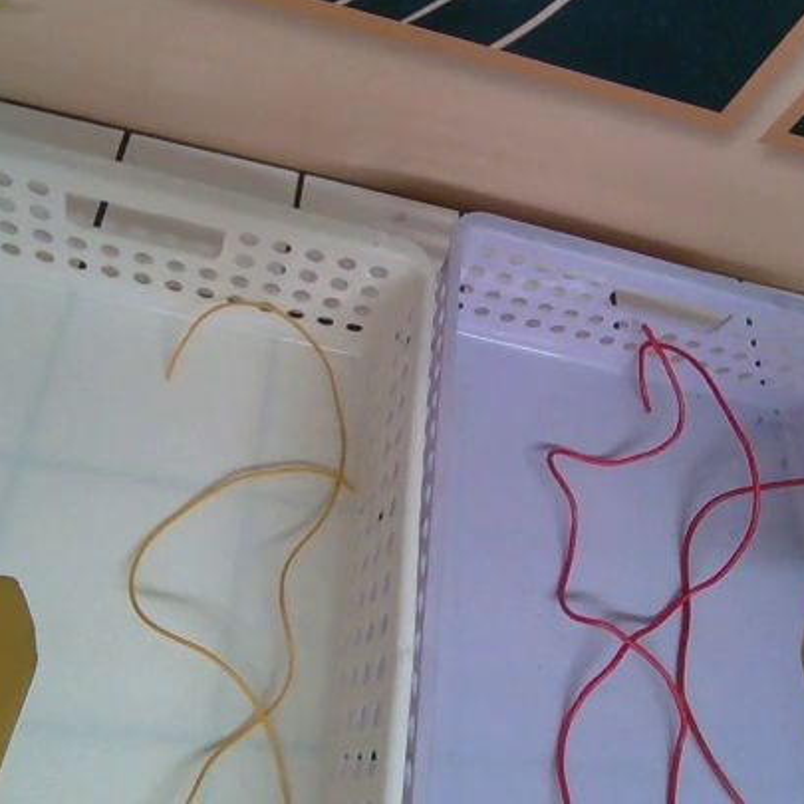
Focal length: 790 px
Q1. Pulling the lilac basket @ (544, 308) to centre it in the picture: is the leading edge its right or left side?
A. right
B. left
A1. B

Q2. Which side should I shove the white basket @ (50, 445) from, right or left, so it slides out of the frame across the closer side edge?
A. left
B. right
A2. B

